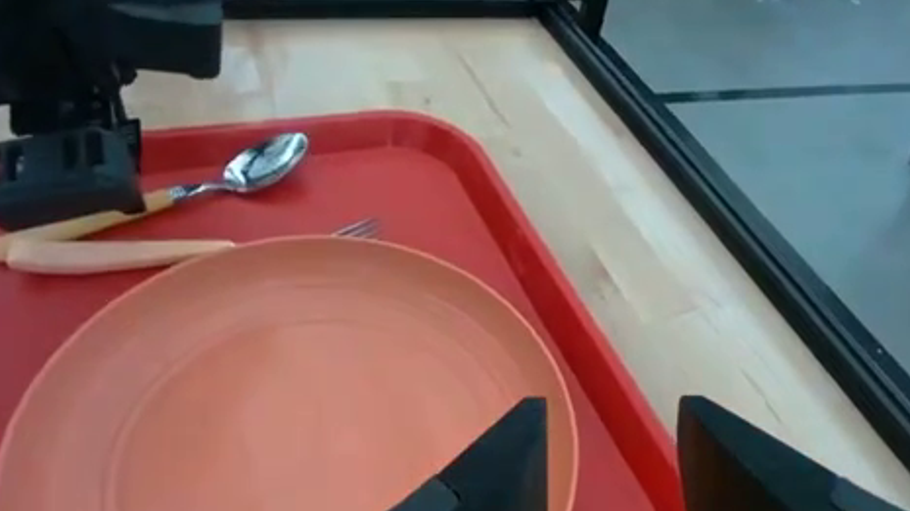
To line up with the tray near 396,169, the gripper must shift left.
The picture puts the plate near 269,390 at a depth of 322 millimeters.
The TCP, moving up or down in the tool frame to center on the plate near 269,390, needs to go 95 millimeters down.
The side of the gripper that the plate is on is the left.
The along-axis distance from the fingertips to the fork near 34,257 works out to 229 millimeters.
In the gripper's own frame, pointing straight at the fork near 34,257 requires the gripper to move down.
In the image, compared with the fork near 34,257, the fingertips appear lower.
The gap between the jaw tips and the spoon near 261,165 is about 389 millimeters.
